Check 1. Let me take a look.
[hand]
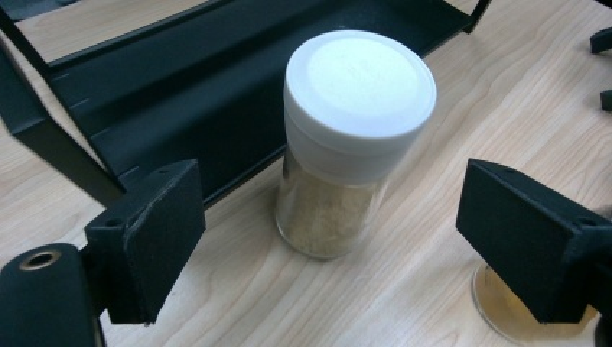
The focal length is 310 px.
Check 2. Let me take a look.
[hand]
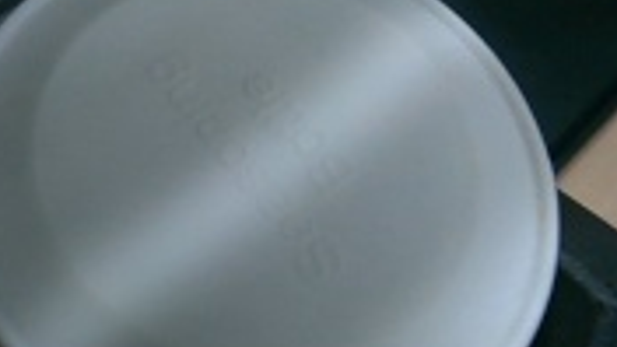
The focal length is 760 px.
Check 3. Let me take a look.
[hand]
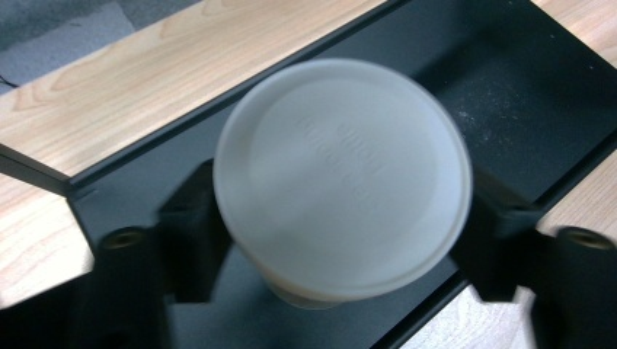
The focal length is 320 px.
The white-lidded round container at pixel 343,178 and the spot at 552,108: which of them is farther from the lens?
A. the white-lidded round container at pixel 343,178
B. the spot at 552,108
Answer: B.
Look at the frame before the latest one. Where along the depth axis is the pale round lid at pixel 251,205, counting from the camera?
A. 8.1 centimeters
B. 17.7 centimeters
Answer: A.
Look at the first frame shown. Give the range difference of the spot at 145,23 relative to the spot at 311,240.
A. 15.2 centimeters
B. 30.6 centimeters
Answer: A.
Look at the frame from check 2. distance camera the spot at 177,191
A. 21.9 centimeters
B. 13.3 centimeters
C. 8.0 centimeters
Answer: C.
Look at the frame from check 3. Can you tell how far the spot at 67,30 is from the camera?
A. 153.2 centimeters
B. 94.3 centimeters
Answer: A.
